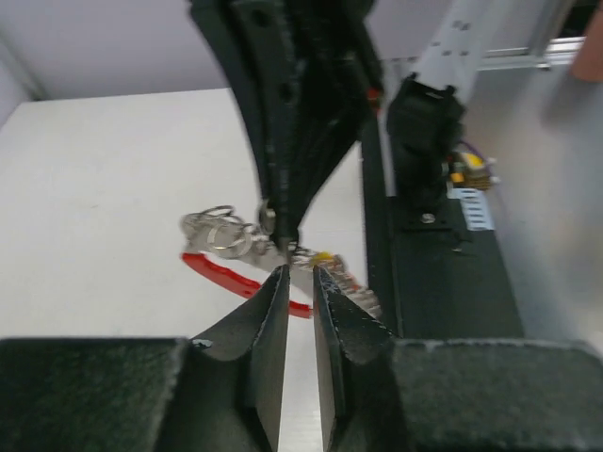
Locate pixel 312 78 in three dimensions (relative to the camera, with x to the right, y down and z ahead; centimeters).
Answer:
(0.4, -7.6, 18.2)

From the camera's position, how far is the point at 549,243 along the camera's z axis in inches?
17.95

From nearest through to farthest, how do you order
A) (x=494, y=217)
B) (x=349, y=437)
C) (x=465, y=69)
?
(x=349, y=437), (x=465, y=69), (x=494, y=217)

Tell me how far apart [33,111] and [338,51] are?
2.628 ft

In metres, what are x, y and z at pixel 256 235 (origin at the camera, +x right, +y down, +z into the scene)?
(-0.028, 0.002, 0.222)

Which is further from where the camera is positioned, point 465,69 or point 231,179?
point 231,179

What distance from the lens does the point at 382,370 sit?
3.8 cm

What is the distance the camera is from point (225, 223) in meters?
0.23

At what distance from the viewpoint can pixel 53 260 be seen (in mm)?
516

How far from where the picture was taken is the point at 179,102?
0.70 metres

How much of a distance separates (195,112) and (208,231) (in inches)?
20.37

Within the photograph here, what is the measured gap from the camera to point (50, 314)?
468 mm

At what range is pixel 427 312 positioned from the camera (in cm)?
42.1

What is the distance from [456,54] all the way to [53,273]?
58.0cm

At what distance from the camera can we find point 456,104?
410 millimetres

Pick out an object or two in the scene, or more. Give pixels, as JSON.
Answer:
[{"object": "keyring", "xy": [219, 226]}]

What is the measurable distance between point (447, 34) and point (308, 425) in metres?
0.44

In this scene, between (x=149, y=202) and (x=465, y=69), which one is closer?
(x=465, y=69)
